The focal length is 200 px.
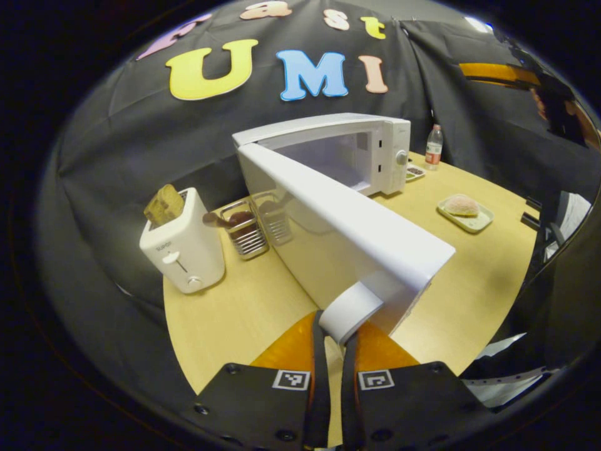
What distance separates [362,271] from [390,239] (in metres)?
0.031

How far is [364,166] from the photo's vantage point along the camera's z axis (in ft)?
1.762

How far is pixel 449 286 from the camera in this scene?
0.303 metres

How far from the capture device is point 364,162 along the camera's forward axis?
1.735ft

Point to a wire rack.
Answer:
[246,228]

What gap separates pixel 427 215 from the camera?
0.482 metres

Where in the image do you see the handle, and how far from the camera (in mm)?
(350, 310), 107 mm

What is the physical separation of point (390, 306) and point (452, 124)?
1.270m

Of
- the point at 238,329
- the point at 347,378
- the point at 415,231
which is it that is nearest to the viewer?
the point at 347,378

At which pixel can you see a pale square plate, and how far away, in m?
(478, 222), 0.408 m

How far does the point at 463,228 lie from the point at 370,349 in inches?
20.56

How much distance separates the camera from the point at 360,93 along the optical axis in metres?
0.754

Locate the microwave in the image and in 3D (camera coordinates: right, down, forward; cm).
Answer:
(367, 148), at (17.4, -24.1, 48.5)

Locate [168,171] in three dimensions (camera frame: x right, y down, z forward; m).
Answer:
(-0.473, -0.208, 0.566)

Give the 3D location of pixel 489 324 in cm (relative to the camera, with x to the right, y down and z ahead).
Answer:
(35.0, 22.0, 20.3)

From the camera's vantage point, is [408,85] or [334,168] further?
[408,85]

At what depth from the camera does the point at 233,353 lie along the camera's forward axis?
0.914ft

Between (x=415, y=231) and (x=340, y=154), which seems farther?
(x=340, y=154)

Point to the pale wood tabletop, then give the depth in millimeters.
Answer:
(234,313), 354 millimeters

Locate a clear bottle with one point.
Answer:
[433,148]

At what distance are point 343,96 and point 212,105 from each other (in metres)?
0.581

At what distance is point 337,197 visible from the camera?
14.6 cm

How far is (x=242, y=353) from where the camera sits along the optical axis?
0.913ft
